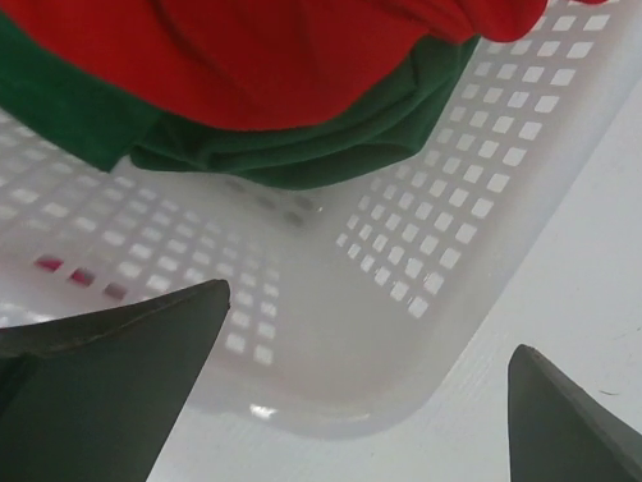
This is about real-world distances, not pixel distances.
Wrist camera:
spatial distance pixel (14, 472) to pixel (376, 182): 22.9 centimetres
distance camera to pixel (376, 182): 27.9 centimetres
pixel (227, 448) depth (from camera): 28.7 centimetres
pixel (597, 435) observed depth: 8.1 centimetres
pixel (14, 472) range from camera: 7.3 centimetres
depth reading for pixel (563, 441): 9.3 centimetres
